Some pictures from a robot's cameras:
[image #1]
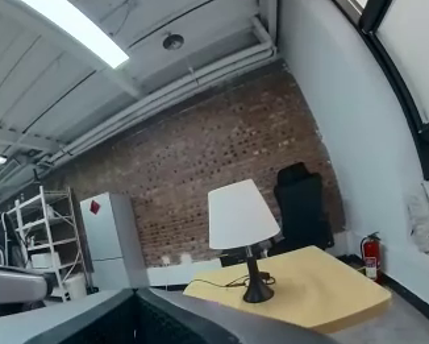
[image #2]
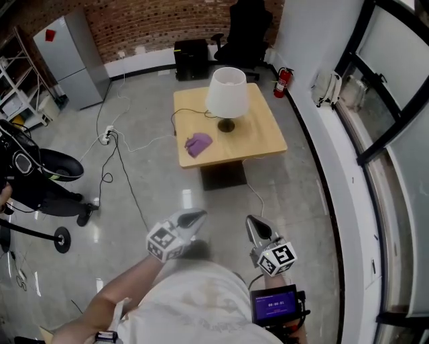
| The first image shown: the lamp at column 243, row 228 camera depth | 0.54 meters |
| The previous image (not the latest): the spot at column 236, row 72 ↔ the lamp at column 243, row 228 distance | 2.45 meters |
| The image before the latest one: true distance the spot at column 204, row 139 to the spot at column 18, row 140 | 2.77 meters |
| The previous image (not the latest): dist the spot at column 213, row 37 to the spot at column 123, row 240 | 2.75 meters |
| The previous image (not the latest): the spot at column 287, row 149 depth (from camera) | 2.49 meters |
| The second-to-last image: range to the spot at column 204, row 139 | 2.65 meters |
